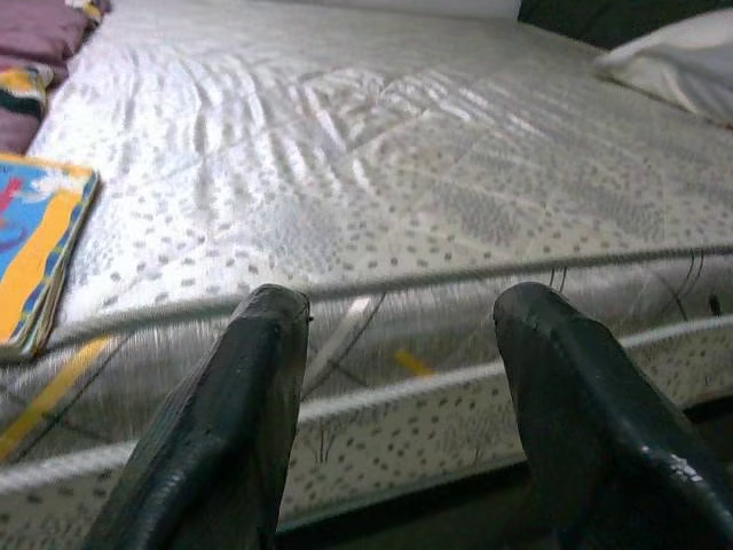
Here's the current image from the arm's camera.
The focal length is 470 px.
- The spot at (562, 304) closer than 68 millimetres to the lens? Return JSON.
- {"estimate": false}
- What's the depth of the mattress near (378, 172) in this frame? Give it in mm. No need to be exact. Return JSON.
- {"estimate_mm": 440}
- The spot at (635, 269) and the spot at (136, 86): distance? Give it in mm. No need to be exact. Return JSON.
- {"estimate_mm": 584}
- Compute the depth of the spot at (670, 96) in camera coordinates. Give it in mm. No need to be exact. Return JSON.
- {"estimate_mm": 859}
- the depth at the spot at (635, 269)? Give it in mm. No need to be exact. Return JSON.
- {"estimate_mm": 362}
